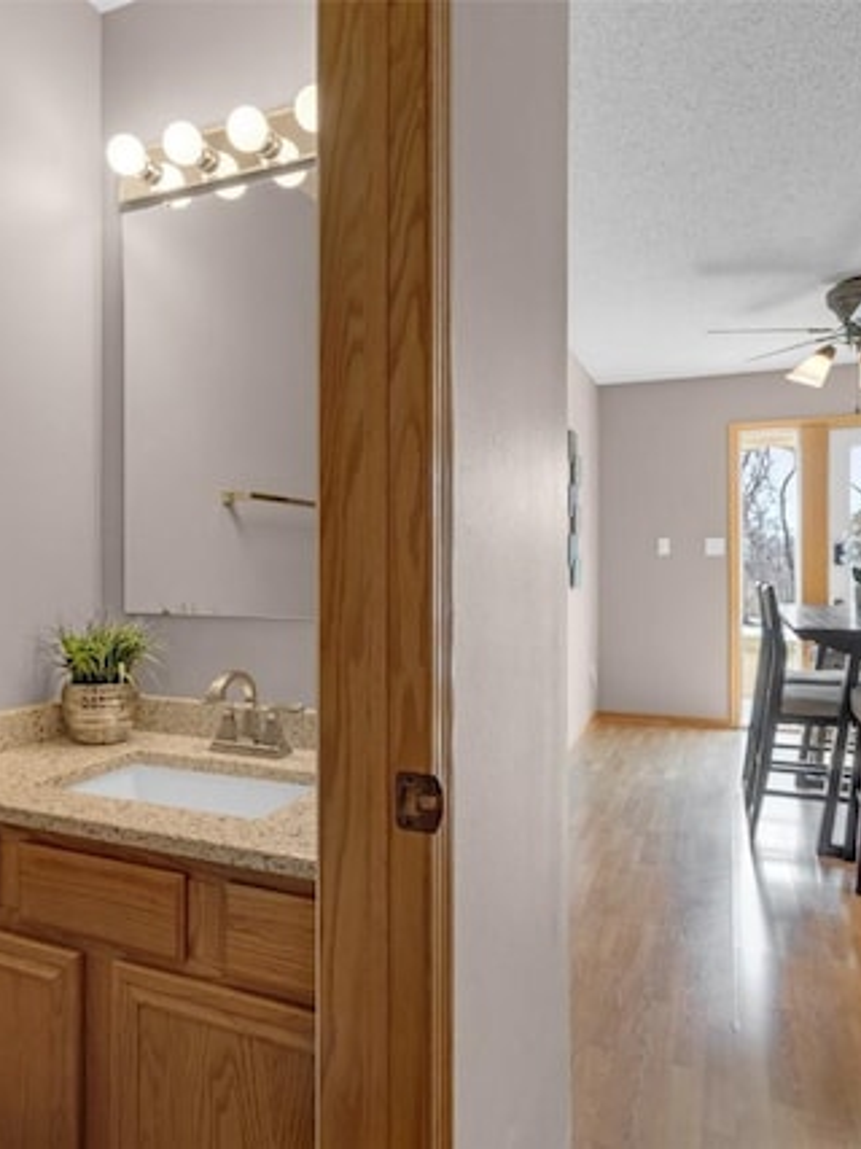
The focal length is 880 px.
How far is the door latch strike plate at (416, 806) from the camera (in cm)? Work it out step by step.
Edge pixels: (420, 771), (420, 834)
Actual size ≈ 6.0 cm
Apparent size = 834 − 771 = 63 px
Depth = focal length × actual size ÷ apparent size = 880 × 6.0 ÷ 63 = 83.8 cm
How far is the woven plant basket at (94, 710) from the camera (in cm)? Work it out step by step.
Edge pixels: (60, 714), (136, 714)
Actual size ≈ 15.6 cm
Apparent size = 136 − 60 = 76 px
Depth = focal length × actual size ÷ apparent size = 880 × 15.6 ÷ 76 = 180.6 cm
